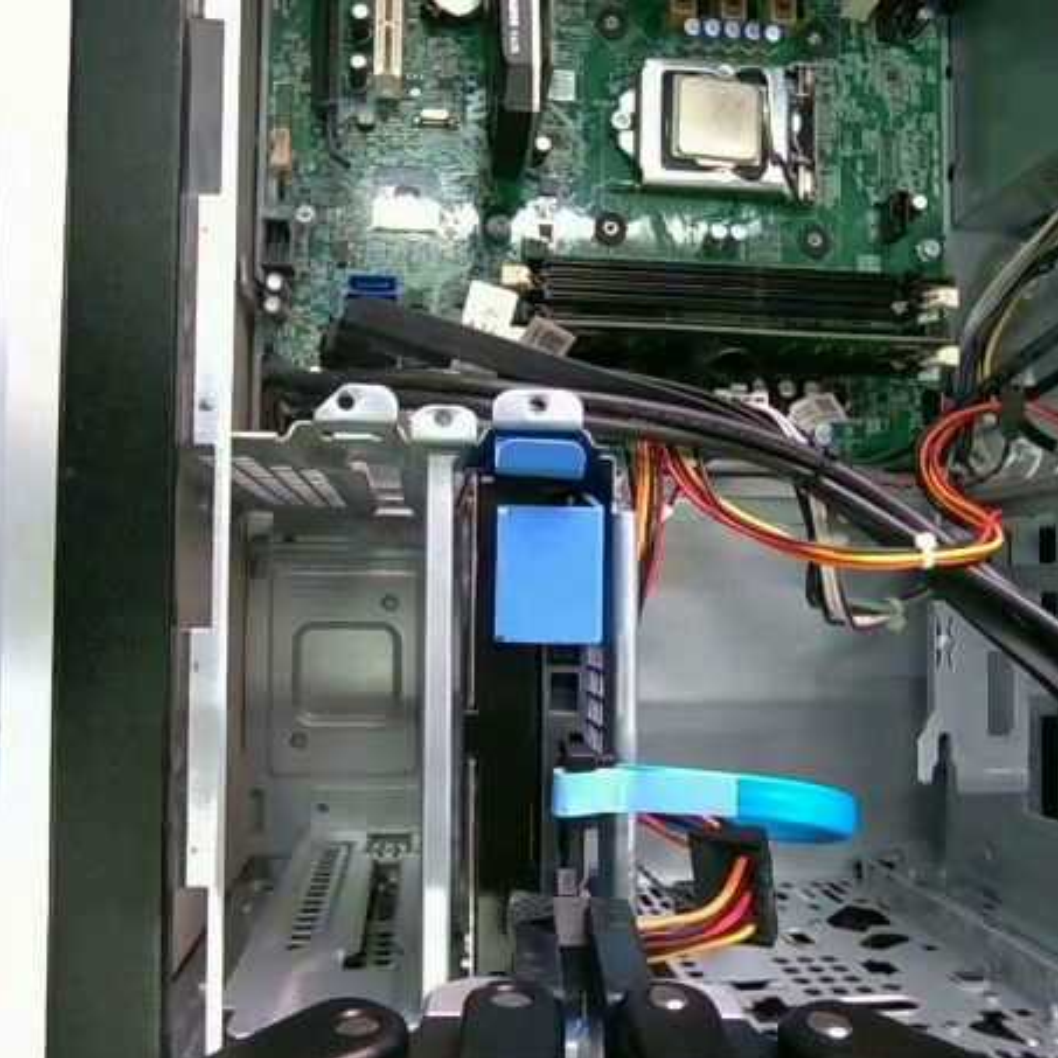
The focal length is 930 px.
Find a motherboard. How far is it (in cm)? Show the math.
Position in the image: (699, 185)
Edges: (260, 228), (942, 228)
Span in the image = 942 - 260 = 682 px
Real span ≈ 24.3 cm
Distance from the camera = focal length * real span / span in the image = 930 * 24.3 / 682 = 33.1 cm
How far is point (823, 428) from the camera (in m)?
0.319
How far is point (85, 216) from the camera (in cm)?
15.2
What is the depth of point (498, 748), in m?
0.178
